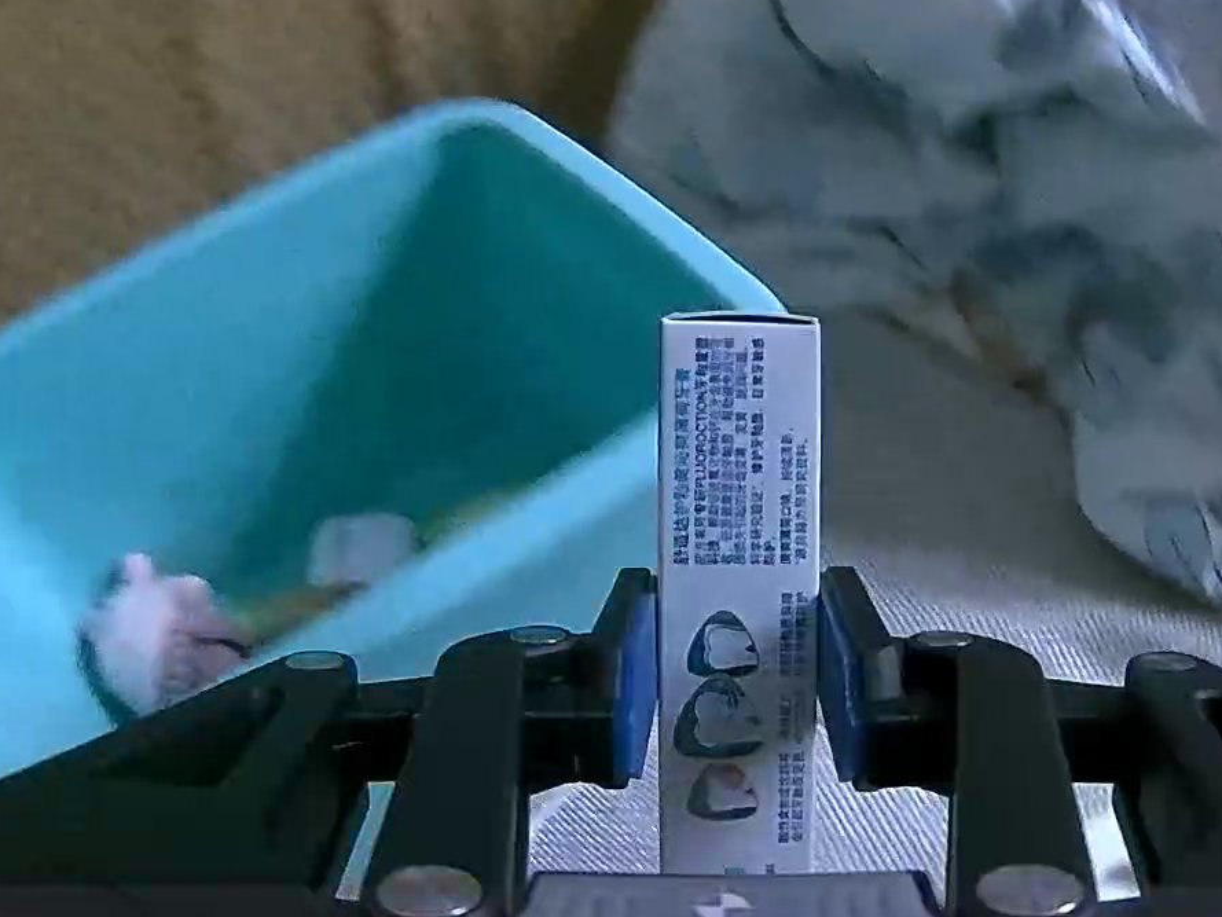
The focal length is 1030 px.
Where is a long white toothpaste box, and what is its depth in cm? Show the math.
Pixel: (740, 509)
Edges: (657, 592), (818, 592)
Apparent span = 818 - 657 = 161 px
Real span: about 2.0 cm
Depth = focal length * real span / apparent span = 1030 * 2.0 / 161 = 12.8 cm
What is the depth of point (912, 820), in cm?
32.0
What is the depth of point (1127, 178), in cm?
34.9
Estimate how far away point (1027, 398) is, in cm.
42.8
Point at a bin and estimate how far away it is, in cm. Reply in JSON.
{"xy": [265, 413], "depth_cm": 35.0}
